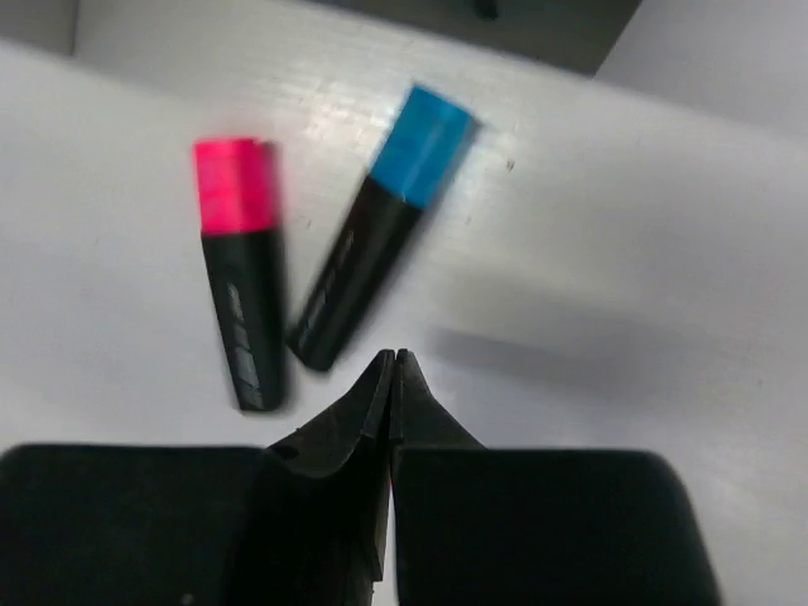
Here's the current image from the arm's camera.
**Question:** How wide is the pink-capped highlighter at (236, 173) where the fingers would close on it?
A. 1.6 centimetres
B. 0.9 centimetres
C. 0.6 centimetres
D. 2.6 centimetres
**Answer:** D

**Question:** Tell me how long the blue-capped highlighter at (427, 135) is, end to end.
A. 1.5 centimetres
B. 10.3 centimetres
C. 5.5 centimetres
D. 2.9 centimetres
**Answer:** B

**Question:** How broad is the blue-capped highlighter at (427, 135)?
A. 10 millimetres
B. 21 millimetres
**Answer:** B

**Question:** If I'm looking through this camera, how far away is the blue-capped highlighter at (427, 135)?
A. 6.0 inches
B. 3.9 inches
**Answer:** A

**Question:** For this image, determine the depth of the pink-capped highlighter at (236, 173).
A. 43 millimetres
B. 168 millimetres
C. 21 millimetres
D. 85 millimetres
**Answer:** B

